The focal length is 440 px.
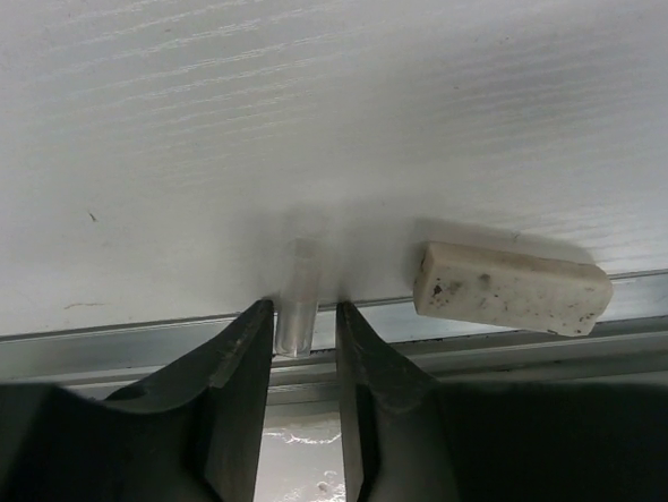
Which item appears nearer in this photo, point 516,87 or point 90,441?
point 90,441

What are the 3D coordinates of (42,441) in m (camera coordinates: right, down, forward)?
(-0.022, 0.014, 0.032)

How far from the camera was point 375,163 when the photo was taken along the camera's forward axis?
4.68 inches

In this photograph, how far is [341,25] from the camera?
4.00 inches

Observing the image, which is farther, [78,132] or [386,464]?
[78,132]

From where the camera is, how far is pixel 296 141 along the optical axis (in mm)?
116

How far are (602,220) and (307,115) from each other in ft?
0.292

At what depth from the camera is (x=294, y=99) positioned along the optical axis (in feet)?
0.361

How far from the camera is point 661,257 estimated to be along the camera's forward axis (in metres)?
0.135

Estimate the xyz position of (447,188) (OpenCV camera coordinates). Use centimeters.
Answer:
(3.1, -1.7, 12.3)

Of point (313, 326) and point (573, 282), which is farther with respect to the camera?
point (313, 326)

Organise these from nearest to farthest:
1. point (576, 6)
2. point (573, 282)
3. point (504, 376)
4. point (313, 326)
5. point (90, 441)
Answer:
point (90, 441)
point (576, 6)
point (573, 282)
point (313, 326)
point (504, 376)

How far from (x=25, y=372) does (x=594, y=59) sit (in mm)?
213

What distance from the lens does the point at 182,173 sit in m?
0.120

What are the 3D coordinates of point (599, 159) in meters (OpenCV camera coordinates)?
(0.070, -0.024, 0.118)

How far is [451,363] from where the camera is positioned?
0.171 metres

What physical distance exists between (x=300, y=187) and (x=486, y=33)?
0.058 meters

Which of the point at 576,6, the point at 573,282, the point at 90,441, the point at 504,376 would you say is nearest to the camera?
the point at 90,441

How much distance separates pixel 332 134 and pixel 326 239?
0.032m

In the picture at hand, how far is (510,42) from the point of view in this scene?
10.4 cm

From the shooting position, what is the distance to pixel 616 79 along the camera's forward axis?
0.354ft

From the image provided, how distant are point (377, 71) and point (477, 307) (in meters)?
0.072
